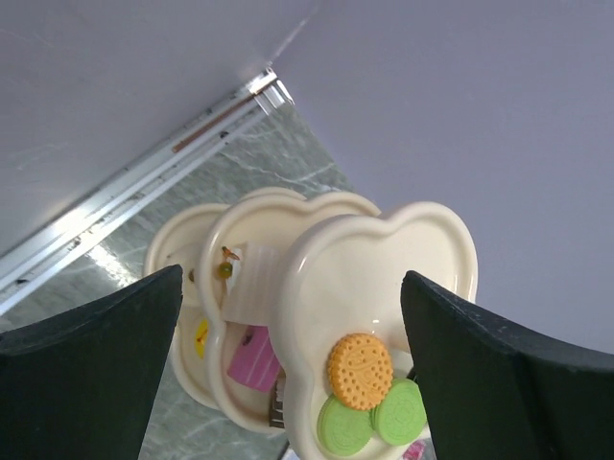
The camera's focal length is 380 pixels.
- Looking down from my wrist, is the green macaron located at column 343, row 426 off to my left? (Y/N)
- N
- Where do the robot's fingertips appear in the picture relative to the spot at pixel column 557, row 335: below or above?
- The robot's fingertips appear above the spot at pixel column 557, row 335 in the picture.
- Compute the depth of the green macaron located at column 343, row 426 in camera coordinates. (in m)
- It's about 0.243 meters away.
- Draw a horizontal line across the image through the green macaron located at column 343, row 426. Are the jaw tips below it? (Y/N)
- N.
